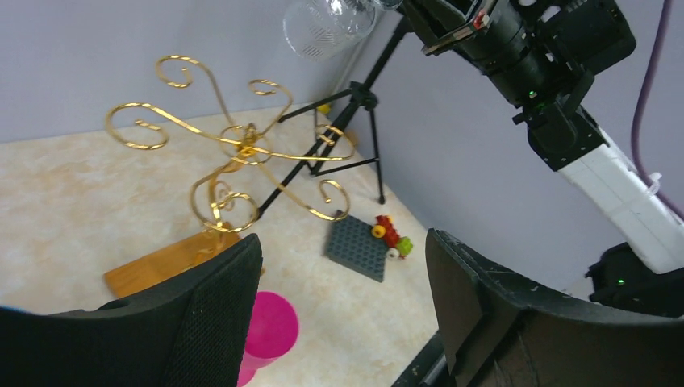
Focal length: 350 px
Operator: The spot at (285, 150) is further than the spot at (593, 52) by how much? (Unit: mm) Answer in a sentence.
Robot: Relative to the camera, the spot at (285, 150) is deeper than the spot at (593, 52) by 558 millimetres.
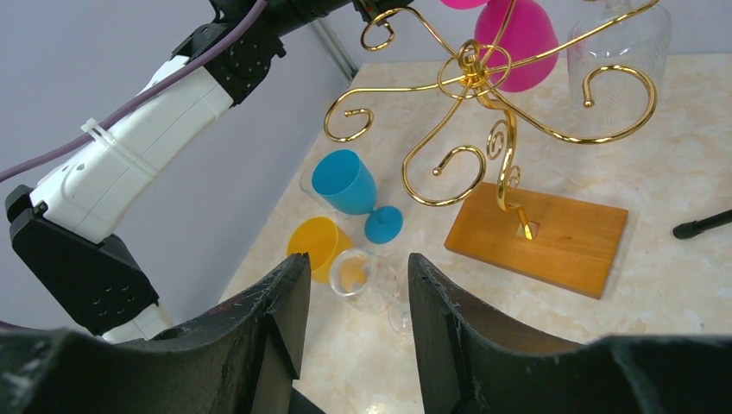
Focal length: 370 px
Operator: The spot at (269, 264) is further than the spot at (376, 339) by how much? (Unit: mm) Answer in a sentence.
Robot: Relative to the camera, the spot at (269, 264) is deeper than the spot at (376, 339) by 189 millimetres.
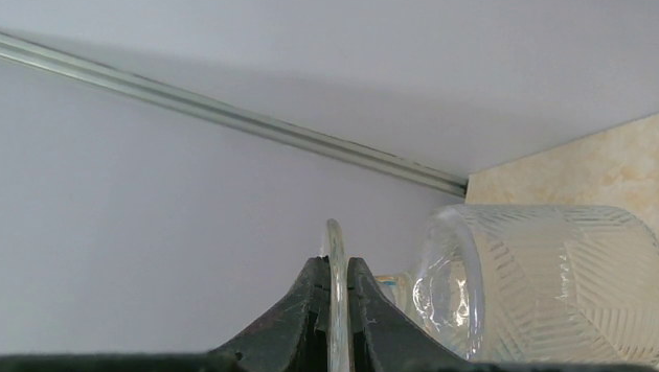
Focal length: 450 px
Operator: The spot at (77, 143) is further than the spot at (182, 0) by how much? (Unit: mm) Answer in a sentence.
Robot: Relative to the camera, the spot at (77, 143) is deeper than the spot at (182, 0) by 218 millimetres.
